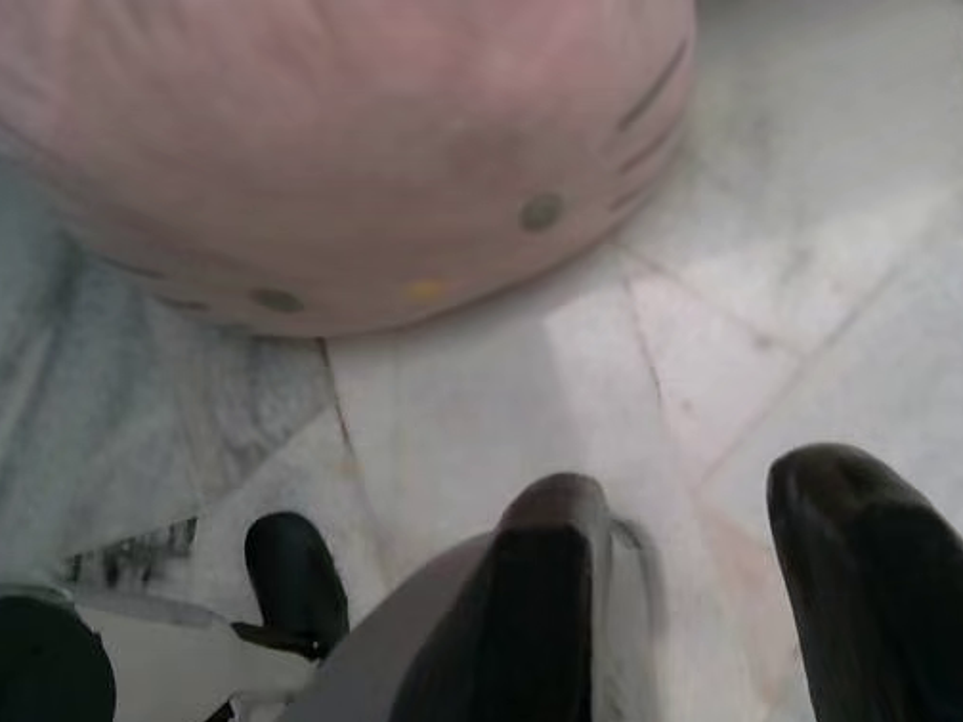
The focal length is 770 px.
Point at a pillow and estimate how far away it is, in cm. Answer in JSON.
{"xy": [300, 167], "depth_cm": 39.9}
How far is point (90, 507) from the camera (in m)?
0.675
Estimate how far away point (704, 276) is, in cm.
64.3
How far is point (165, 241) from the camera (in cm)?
44.9
